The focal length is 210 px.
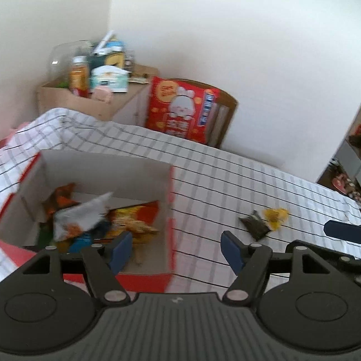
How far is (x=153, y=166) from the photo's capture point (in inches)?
15.15

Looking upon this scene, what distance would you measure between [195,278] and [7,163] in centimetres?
51.9

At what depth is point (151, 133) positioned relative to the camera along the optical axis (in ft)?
2.11

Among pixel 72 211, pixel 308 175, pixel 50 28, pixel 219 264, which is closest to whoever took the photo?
pixel 72 211

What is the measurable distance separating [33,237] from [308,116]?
54.94 inches

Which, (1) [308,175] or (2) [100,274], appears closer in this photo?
(2) [100,274]

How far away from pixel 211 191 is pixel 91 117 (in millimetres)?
463

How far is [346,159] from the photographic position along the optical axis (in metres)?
2.25

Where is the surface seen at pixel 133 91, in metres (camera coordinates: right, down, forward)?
(-0.201, -0.387, 0.829)

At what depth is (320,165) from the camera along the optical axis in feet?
4.08

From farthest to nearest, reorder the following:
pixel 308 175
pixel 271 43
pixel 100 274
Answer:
pixel 308 175 → pixel 271 43 → pixel 100 274

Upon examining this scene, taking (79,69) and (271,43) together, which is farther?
(271,43)

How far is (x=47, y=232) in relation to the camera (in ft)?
1.02

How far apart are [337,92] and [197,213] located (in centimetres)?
117.9

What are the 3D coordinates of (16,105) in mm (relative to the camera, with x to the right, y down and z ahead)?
(-575, -271, 529)

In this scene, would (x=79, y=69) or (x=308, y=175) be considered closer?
(x=79, y=69)

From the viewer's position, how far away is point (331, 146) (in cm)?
113.5

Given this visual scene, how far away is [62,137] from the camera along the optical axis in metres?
0.52

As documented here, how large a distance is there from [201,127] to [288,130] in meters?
0.56

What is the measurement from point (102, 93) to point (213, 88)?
0.62 m

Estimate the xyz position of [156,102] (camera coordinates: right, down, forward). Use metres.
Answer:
(-0.126, -0.408, 1.033)

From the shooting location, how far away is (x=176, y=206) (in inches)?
17.77

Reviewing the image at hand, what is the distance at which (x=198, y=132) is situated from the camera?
1.12 m
